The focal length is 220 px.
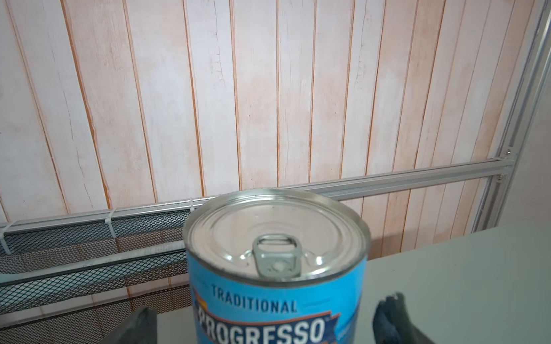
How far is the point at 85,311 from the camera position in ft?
1.03

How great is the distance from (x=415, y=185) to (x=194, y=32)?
1.718 ft

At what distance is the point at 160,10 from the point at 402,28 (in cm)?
42.0

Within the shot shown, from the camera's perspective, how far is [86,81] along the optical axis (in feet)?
0.92

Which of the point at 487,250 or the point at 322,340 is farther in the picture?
the point at 487,250

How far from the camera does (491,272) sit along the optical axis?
24.7 centimetres

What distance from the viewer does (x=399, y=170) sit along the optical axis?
1.753ft

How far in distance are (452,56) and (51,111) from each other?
2.322 ft

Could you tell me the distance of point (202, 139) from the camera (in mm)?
353

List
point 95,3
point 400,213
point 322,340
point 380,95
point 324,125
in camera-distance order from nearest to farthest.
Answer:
point 322,340, point 95,3, point 324,125, point 380,95, point 400,213

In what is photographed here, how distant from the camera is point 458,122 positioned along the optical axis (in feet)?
1.84

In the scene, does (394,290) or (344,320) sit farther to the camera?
(394,290)

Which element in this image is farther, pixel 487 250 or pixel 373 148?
pixel 373 148

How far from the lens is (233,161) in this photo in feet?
1.25

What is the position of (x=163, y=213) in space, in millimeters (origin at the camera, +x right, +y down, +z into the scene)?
(-161, 57, 310)

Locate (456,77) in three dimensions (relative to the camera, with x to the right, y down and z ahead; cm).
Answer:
(38.9, -18.9, 52.5)

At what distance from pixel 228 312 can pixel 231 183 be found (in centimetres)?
32.1

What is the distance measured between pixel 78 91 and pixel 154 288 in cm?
29.4

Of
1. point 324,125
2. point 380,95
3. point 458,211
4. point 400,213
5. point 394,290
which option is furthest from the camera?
point 458,211

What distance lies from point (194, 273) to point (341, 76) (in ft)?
1.40

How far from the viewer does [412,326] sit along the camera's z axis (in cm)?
7.7

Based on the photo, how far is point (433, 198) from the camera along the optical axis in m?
0.60

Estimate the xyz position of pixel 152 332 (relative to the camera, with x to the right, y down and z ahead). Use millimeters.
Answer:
(-51, 62, 85)
